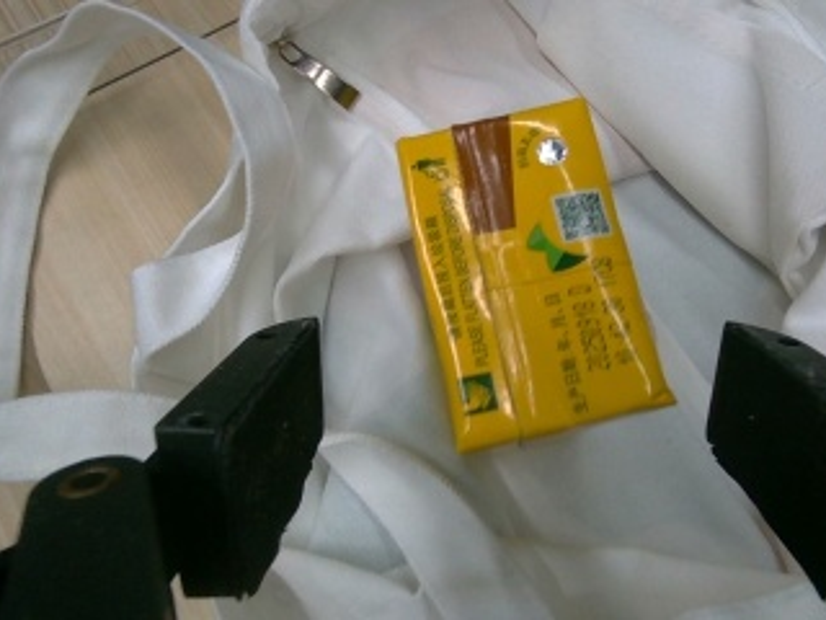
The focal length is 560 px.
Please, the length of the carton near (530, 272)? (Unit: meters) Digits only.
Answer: 0.06
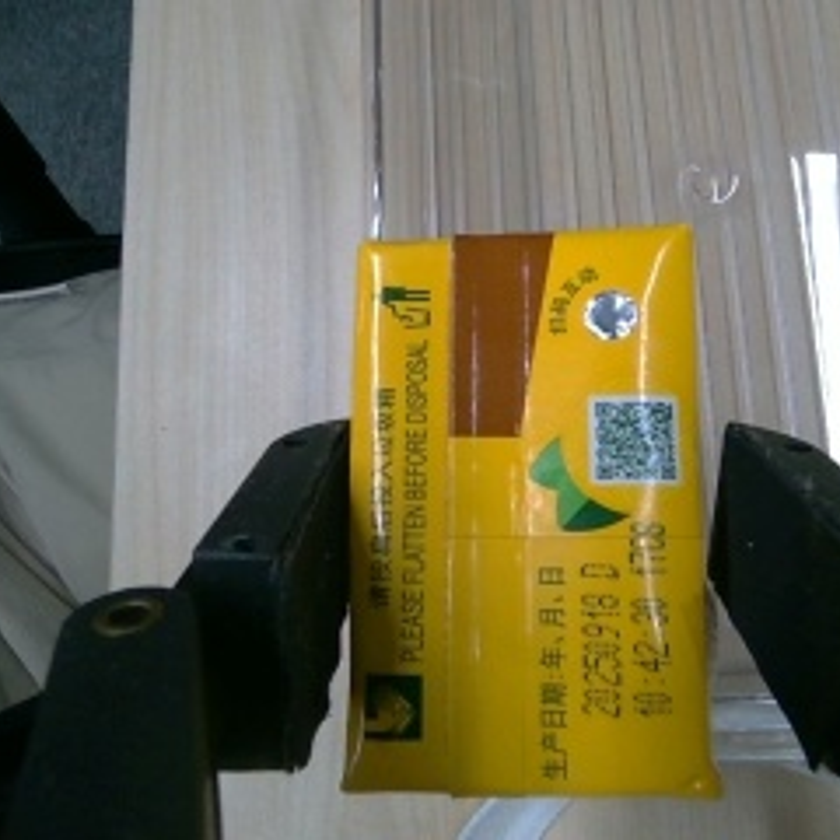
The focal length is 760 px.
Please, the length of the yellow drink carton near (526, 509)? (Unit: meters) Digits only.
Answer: 0.06
